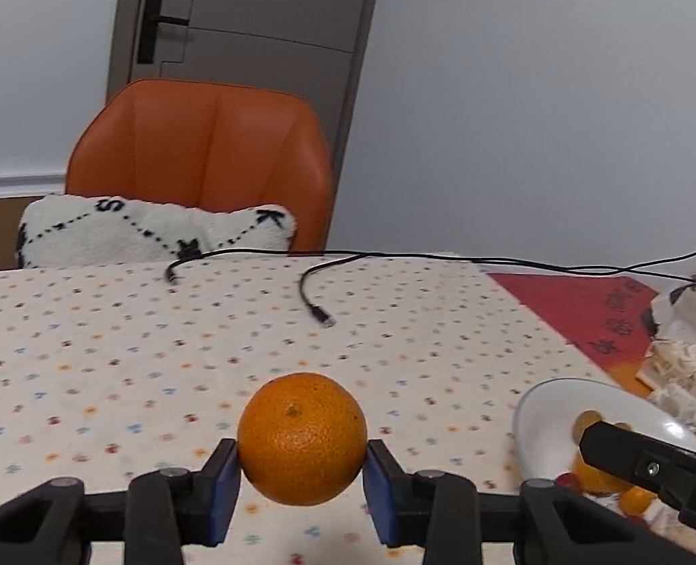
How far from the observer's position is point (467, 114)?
133.4 centimetres

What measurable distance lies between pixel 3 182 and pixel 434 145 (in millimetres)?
1370

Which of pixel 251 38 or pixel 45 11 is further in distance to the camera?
pixel 251 38

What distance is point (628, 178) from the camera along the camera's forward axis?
922 millimetres

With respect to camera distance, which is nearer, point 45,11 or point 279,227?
point 279,227

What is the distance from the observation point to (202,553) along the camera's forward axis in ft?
0.697

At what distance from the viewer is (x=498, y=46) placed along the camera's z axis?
1.202 m

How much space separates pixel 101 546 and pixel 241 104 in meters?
0.844

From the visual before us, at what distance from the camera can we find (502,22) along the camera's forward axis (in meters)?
1.176

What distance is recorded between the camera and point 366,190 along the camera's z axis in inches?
70.33

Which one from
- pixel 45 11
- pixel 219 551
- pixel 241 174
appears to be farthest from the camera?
pixel 45 11

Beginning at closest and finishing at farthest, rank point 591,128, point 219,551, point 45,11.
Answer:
point 219,551 → point 591,128 → point 45,11

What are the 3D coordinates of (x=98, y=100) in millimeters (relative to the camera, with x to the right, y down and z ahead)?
(-787, -608, 1401)

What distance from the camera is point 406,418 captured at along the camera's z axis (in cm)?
34.8

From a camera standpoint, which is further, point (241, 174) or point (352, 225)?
point (352, 225)

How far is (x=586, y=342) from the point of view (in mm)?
550

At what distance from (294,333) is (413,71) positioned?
1343 mm

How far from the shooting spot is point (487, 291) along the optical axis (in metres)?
0.604

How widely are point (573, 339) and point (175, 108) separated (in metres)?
0.768

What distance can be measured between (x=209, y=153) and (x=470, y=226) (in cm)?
75.1

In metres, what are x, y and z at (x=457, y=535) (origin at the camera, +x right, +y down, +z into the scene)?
(0.019, 0.042, 0.076)

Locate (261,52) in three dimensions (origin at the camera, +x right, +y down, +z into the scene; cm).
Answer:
(-28.0, -80.1, 158.5)
